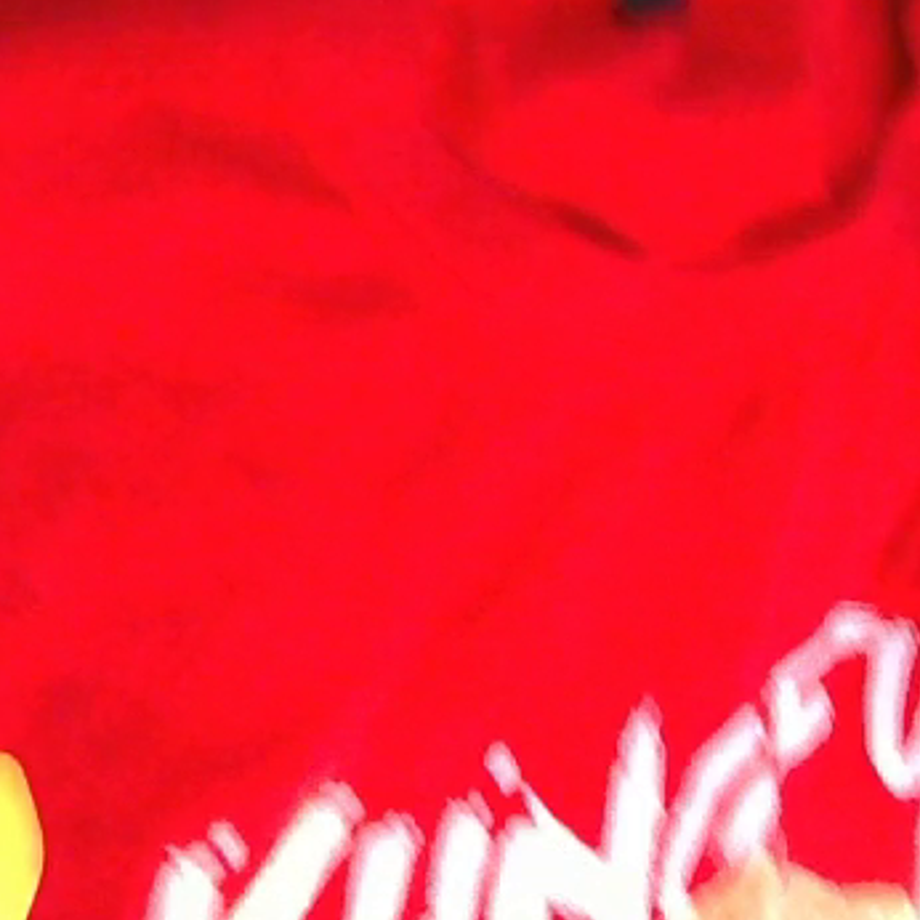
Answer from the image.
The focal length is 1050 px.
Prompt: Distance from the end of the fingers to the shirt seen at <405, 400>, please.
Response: About 10.8 cm from the shirt seen at <405, 400>.

